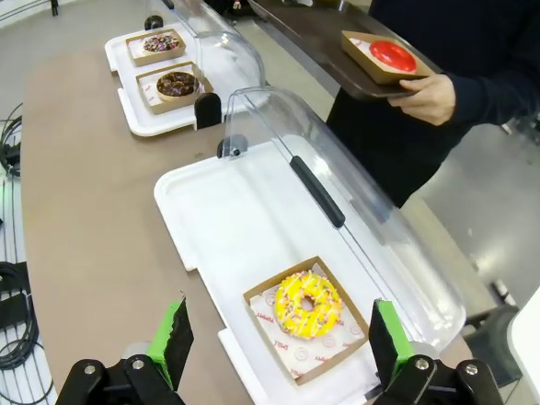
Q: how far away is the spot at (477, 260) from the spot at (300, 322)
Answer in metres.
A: In the real scene, the spot at (300, 322) and the spot at (477, 260) are separated by 1.724 m, point to point.
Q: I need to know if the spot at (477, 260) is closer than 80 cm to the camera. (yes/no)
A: No
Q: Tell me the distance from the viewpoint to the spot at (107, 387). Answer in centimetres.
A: The spot at (107, 387) appears at a camera distance of 8.8 cm.
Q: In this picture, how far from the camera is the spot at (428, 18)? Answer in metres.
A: From the lens, the spot at (428, 18) is about 0.495 m away.
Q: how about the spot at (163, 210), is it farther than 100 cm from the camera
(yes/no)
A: No
